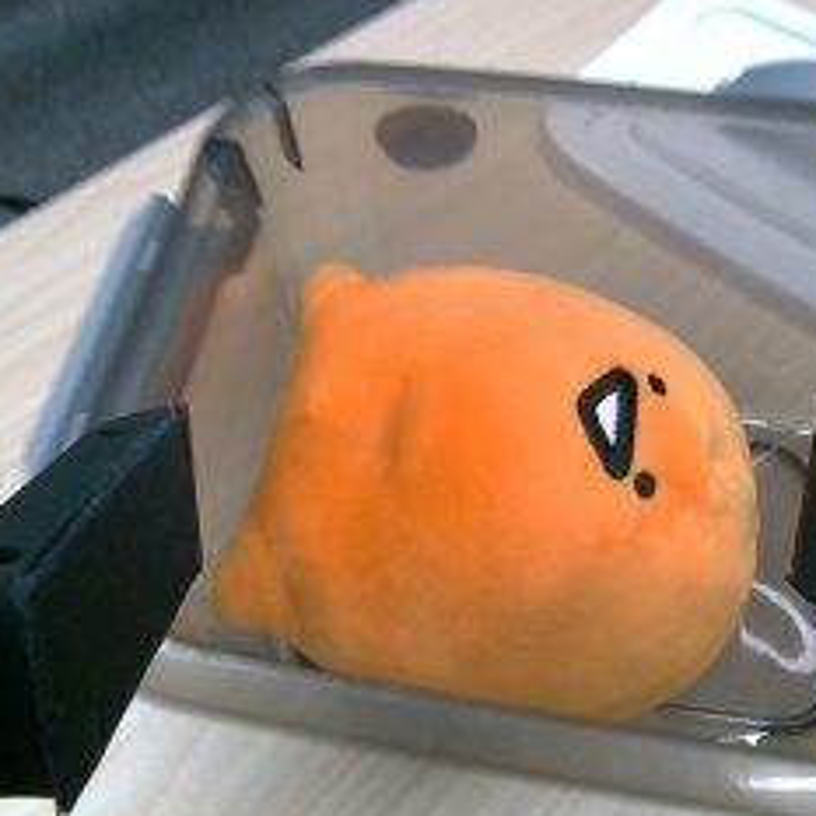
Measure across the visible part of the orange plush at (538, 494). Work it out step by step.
True span ~ 12.1 cm
Edge pixels: (272, 441), (753, 537)
Span in pixels = sqrt((753 - 272)**2 + (537 - 441)**2) = 490 px
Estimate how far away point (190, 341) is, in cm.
19.0
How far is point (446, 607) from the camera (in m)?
0.171
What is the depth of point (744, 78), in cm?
35.6
